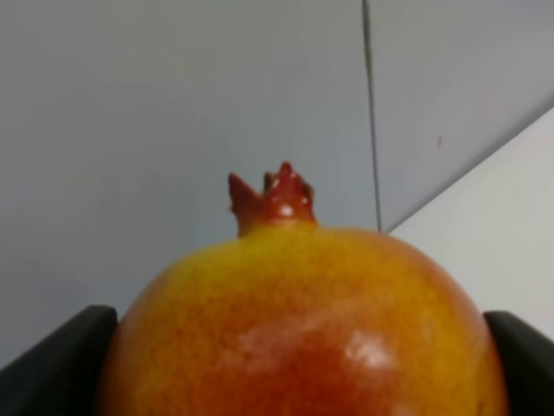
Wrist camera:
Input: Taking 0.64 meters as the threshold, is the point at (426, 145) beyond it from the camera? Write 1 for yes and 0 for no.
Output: 0
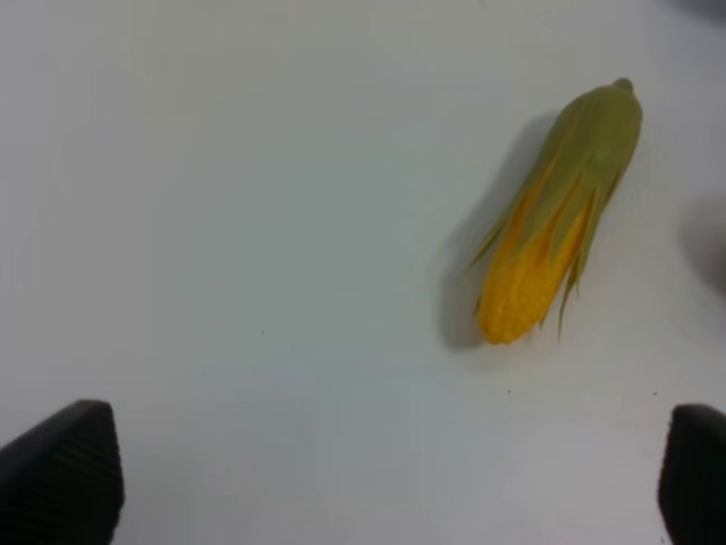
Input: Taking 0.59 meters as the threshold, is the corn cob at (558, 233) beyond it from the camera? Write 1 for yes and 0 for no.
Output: 0
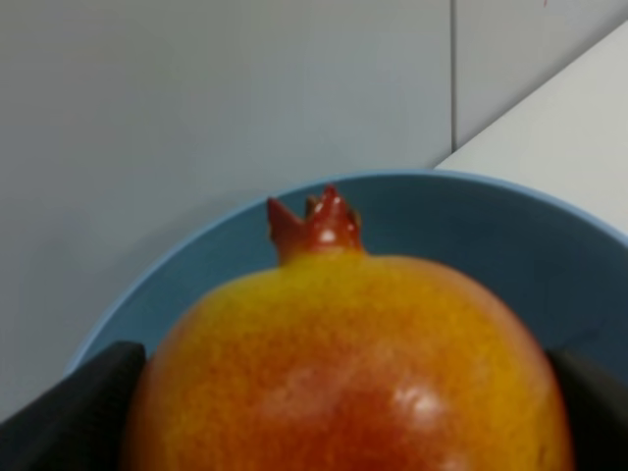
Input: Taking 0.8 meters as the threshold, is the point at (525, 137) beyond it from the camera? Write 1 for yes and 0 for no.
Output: 0
